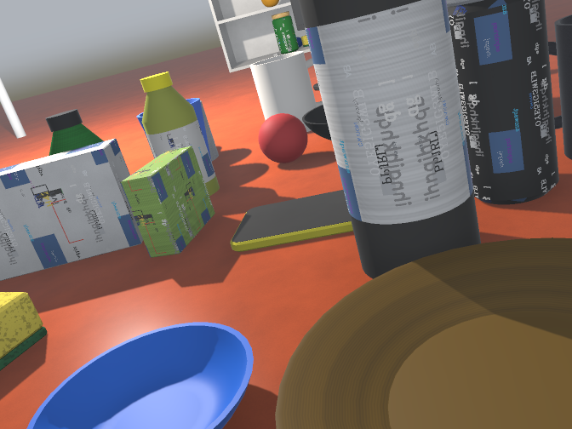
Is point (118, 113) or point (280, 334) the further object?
point (118, 113)

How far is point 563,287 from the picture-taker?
9.85 inches

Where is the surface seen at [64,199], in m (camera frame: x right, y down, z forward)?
(-0.193, -0.013, 0.477)

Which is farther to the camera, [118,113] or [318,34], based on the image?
[118,113]

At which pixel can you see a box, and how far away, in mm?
(168, 201), 443 mm

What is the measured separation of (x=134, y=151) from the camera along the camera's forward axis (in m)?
0.955

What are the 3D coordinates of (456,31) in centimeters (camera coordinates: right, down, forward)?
(10.9, -11.7, 33.7)

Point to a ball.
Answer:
(283, 138)

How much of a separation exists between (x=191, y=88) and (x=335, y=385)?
1639mm

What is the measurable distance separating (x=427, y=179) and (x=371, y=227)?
1.72 inches

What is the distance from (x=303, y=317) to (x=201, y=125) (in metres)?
0.391

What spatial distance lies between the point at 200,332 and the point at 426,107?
165 mm

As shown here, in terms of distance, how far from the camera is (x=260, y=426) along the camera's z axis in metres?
0.235

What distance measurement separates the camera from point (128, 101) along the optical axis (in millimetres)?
1907

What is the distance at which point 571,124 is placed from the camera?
1.309ft

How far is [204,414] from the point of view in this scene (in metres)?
0.246

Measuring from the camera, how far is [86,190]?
0.475 m

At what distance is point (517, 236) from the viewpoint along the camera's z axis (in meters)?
0.326

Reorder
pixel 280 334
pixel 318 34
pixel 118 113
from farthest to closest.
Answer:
pixel 118 113
pixel 280 334
pixel 318 34

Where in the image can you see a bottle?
[174,124]
